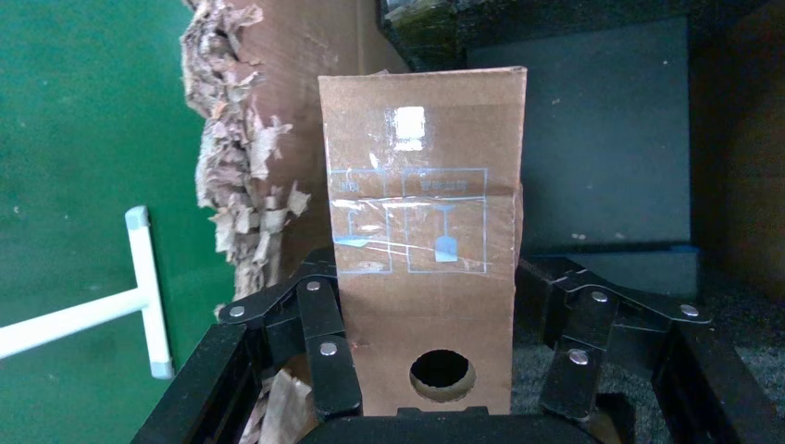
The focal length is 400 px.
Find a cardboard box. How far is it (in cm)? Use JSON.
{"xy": [423, 129], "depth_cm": 11.4}
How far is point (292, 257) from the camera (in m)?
0.165
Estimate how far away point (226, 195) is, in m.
0.142
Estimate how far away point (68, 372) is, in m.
1.199
